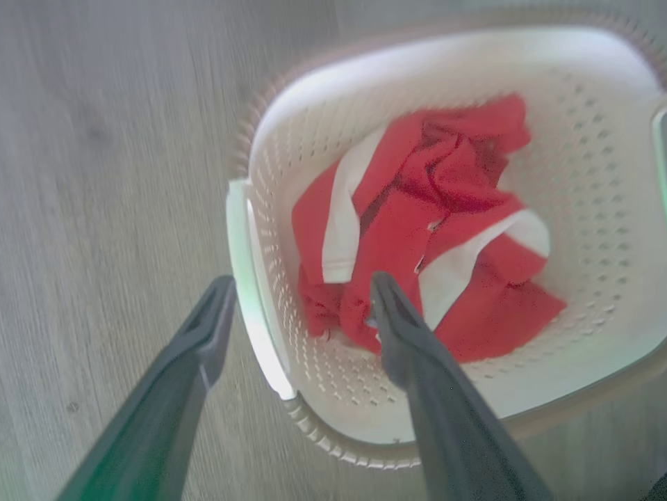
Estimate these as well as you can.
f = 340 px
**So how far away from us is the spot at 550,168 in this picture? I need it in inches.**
12 in.

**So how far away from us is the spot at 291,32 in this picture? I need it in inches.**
13 in.

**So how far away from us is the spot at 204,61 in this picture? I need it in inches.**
13 in.

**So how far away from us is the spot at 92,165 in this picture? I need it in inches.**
12 in.

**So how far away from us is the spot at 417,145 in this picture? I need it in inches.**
11 in.

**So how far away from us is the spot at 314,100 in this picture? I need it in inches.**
8 in.

